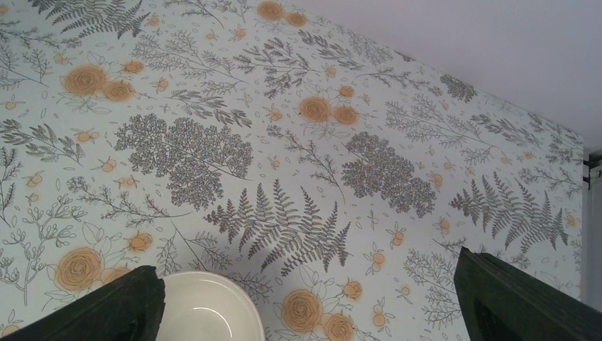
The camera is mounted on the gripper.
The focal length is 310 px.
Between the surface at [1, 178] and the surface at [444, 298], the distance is 474 mm.
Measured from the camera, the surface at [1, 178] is 305 mm away.
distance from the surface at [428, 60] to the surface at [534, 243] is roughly 283 mm
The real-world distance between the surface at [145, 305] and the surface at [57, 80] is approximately 393 mm.
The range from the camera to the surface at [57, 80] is 355 mm.
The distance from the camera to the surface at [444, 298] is 325 mm.
